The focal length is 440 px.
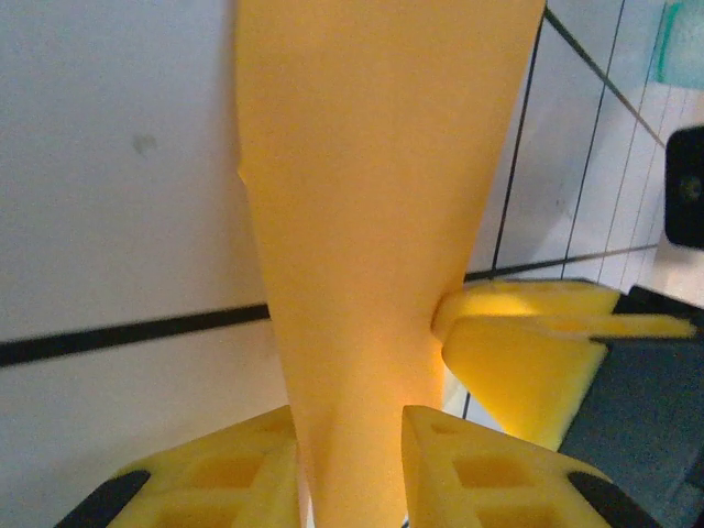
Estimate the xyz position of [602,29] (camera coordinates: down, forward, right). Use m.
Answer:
(-0.115, 0.209, 0.123)

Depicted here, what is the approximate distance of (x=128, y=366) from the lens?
0.242 feet

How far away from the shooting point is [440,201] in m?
0.132

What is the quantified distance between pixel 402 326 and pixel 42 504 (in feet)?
0.298

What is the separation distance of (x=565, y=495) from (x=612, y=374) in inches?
2.12

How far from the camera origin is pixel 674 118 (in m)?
0.424

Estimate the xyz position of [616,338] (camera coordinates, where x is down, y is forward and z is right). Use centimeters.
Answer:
(1.8, 10.6, 6.5)

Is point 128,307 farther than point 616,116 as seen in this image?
No

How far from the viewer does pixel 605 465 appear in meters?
0.106

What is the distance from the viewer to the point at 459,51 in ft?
0.406

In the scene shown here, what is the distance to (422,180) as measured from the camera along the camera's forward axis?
0.123m

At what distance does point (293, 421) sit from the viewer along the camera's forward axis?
3.20 inches

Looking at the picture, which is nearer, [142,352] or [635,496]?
[142,352]

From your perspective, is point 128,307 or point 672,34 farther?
point 672,34

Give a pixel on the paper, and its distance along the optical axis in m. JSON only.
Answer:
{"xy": [374, 221], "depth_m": 0.110}

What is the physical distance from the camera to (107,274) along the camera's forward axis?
68mm

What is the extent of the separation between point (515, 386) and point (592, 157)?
189mm
